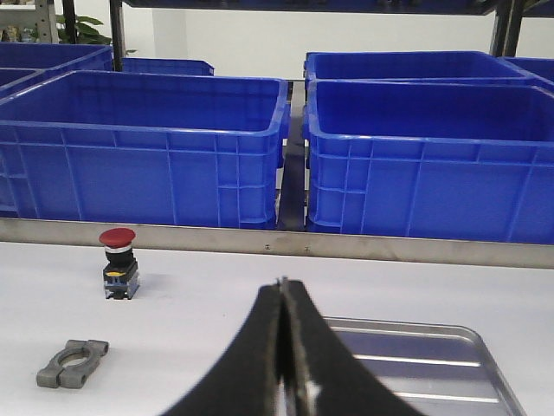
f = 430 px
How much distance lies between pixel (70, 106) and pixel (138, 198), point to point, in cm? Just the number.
34.3
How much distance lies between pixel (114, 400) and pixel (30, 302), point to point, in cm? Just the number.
20.2
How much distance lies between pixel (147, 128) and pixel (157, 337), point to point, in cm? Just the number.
26.6
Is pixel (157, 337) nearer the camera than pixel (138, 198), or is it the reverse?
pixel (157, 337)
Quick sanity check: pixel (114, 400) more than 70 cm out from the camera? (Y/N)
N
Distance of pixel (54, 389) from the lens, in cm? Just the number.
36.7
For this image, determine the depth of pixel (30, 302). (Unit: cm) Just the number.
49.0
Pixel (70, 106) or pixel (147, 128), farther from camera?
pixel (70, 106)
